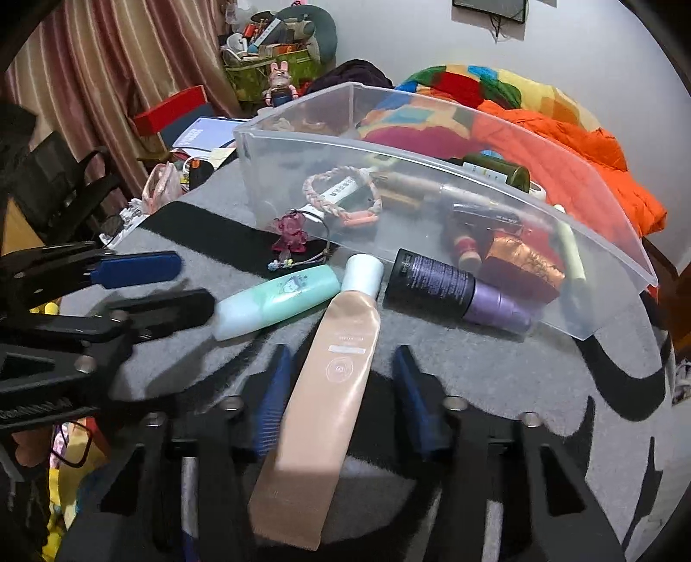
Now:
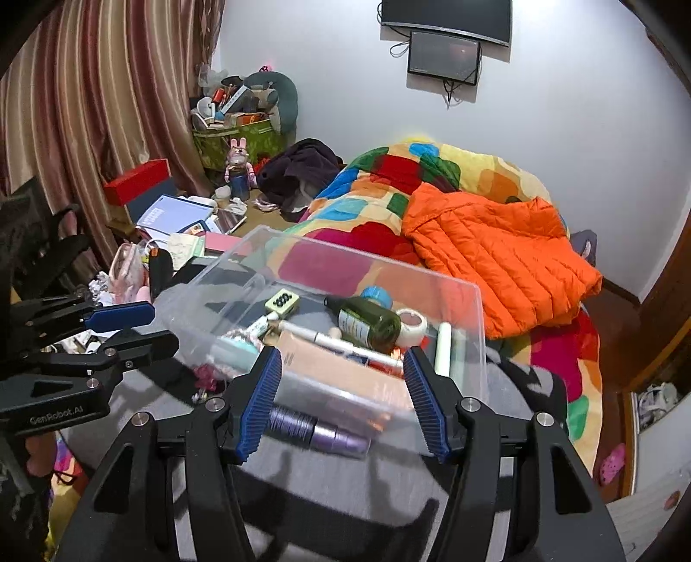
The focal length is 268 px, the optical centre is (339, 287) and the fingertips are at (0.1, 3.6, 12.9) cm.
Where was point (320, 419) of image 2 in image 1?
[477, 277]
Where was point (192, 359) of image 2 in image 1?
[269, 212]
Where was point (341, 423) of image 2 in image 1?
[502, 286]
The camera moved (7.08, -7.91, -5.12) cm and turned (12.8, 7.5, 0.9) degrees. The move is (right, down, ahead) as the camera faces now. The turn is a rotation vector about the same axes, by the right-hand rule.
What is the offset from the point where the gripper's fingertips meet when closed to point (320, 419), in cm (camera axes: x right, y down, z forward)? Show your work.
In image 1: (477, 277)
Lens distortion: too large to triangulate
Depth ≈ 19.0 cm
Right of the camera ≈ -1.5 cm
Down from the camera ≈ 10.3 cm
Offset = (right, down, depth) − fingertips = (-1.5, 10.3, 19.0) − (0.1, 3.6, 12.9) = (-1.6, 6.7, 6.1) cm
If I closed now, would that point be between the fingertips? no
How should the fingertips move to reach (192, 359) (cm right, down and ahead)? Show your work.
In image 1: (269, 212)
Lens distortion: too large to triangulate
Depth ≈ 21.8 cm
Right of the camera ≈ -13.9 cm
Down from the camera ≈ 6.8 cm
Offset = (right, down, depth) − fingertips = (-13.9, 6.8, 21.8) − (0.1, 3.6, 12.9) = (-14.0, 3.2, 8.9) cm
If I closed now, would that point be between the fingertips? no
